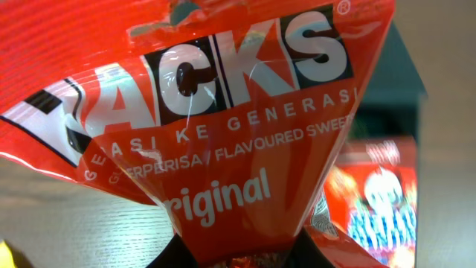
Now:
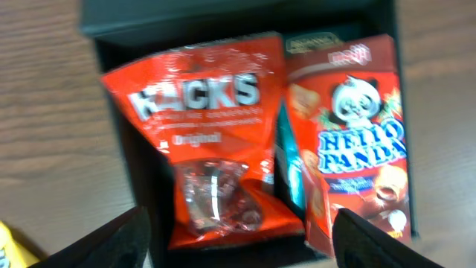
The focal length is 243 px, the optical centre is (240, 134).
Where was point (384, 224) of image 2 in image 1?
out of view
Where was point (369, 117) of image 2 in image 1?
[392, 206]
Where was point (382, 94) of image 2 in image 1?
[404, 188]
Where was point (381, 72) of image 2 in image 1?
[404, 167]
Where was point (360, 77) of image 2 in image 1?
[389, 168]
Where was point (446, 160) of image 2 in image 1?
[433, 238]
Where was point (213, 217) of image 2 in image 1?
out of view
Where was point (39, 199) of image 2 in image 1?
[53, 224]
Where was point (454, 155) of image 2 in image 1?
[440, 235]
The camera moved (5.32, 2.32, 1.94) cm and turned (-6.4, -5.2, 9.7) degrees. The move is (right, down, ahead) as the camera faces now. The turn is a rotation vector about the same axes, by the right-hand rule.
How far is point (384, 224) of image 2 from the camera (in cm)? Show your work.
Same point in image 1: out of view, so can't triangulate
Estimated depth ≈ 16.0 cm
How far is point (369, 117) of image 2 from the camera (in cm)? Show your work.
Same point in image 1: (392, 206)
Lens distortion: small
With the camera's turn undone = (392, 206) rotated by (6.4, 5.2, -9.7) degrees = (429, 152)
Disparity in x = 429 − 369 = 60 px
Pixels from centre = 429 − 240 = 189 px
Depth = (focal length × move right − pixels from centre × move ahead) ÷ disparity = (243 × 5.32 − 189 × 1.94) ÷ 60 = (1292.76 − 366.66) ÷ 60 = 926.1 ÷ 60 = 15.4 cm
